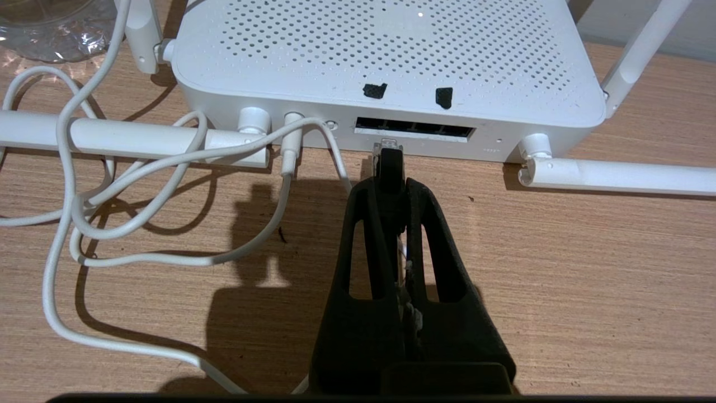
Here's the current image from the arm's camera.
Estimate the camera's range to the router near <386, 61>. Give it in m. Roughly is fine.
0.17 meters

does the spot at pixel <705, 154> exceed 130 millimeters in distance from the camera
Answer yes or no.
yes

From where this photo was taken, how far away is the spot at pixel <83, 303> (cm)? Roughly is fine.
15 centimeters

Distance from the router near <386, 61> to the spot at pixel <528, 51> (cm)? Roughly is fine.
8 centimeters

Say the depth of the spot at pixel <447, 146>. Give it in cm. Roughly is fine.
19 centimeters

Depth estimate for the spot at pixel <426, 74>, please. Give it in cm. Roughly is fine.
17 centimeters

